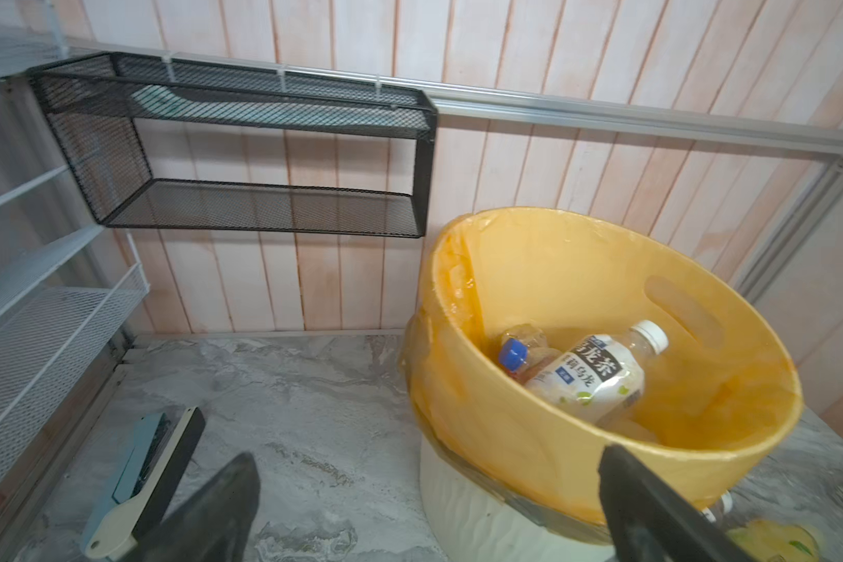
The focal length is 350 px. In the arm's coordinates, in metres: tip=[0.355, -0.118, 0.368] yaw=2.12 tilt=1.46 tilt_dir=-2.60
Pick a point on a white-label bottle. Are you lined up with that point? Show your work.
White-label bottle: at (592, 373)
Spot straight below the gripper: below the image
Offset right in the image ≈ 0.154 m
Offset up in the image ≈ 0.151 m
Image right, in the arm's axes = (cos(yaw), sin(yaw)) = (cos(2.12), sin(2.12)) = (-0.522, 0.853)
Image up, in the arm's axes = (-sin(yaw), cos(yaw)) = (-0.853, -0.522)
Move = offset right * image right + offset up * image up = 0.154 * (-0.522, 0.853) + 0.151 * (-0.853, -0.522) = (-0.209, 0.053) m
Goal = tip + move = (0.355, -0.118) + (-0.209, 0.053) = (0.146, -0.065) m
Distance to move = sqrt((-0.209)^2 + 0.053^2) = 0.216 m
Lined up (within 0.02 m)? 0.216 >= 0.02, so no
